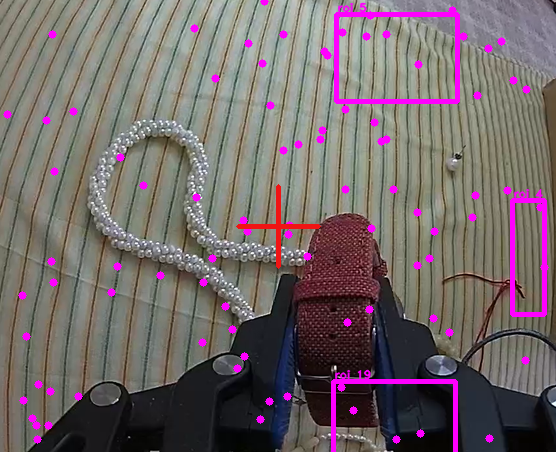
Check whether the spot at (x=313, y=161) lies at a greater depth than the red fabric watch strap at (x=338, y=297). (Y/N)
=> Y
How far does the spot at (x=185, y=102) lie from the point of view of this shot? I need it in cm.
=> 19.6
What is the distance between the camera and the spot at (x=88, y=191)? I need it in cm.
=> 17.2
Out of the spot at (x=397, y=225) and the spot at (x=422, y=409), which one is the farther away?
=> spot at (x=397, y=225)
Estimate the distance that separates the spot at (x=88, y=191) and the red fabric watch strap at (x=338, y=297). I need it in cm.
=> 13.2
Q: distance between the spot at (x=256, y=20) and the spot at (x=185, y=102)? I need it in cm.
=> 7.3
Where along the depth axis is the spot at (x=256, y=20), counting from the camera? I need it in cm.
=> 22.1
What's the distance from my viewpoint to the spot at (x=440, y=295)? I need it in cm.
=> 21.8
